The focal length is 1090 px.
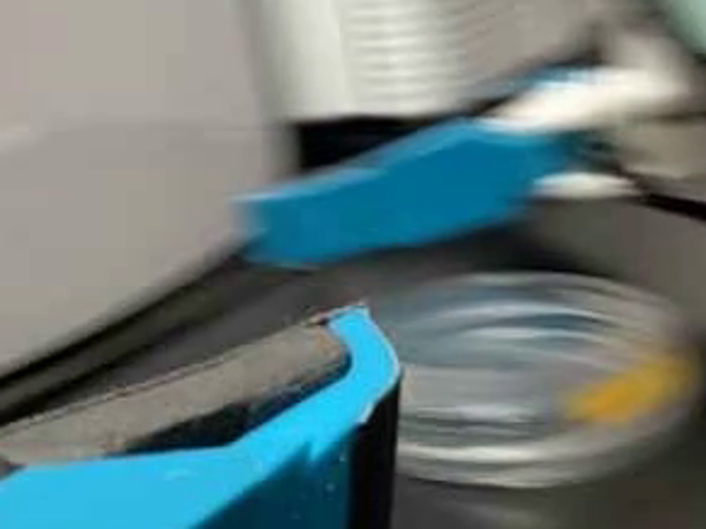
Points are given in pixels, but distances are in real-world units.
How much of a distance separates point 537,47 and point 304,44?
125mm

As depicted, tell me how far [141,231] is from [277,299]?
0.213 ft

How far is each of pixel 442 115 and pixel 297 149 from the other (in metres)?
0.08

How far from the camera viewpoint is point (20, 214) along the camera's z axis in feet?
1.28

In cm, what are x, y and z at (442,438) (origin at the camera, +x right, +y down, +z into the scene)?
(2.2, 4.2, 27.7)

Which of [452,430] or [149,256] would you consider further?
[149,256]

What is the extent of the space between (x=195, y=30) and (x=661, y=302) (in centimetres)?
22.5

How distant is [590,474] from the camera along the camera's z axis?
27.3 centimetres

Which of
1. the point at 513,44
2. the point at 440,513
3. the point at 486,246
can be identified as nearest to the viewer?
the point at 440,513

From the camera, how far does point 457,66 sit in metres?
0.51

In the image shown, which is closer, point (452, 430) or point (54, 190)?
point (452, 430)

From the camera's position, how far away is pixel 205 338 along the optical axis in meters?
0.41

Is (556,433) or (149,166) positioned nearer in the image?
(556,433)

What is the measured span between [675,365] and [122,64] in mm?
243

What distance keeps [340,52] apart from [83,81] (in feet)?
0.49

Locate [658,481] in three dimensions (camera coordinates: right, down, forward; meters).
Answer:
(0.069, 0.049, 0.266)

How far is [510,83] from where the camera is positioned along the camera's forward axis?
551mm

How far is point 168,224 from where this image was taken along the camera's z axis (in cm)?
45.7

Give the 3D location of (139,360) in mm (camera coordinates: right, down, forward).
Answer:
(-78, 36, 398)

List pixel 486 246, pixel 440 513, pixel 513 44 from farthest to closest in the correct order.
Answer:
pixel 513 44, pixel 486 246, pixel 440 513

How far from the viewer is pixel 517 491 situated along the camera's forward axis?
0.27 meters

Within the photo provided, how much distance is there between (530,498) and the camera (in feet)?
0.88

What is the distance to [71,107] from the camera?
41.0 centimetres
